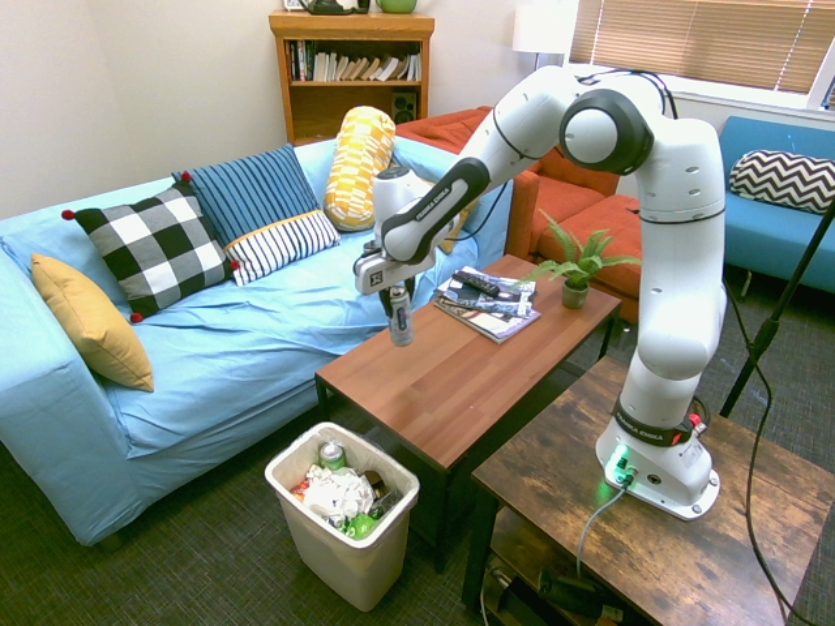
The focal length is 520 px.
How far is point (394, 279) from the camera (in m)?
1.17
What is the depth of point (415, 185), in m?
1.02
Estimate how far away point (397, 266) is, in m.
1.16
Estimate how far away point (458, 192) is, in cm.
87.1
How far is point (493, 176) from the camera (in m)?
0.85
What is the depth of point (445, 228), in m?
1.01
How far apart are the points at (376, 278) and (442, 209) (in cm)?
29.0
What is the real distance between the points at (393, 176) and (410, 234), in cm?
15.4
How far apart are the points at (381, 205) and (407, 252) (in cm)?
15.1
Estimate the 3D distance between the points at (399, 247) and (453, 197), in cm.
14.7
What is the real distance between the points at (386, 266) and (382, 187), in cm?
18.0
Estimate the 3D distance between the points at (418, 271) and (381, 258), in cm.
11.2
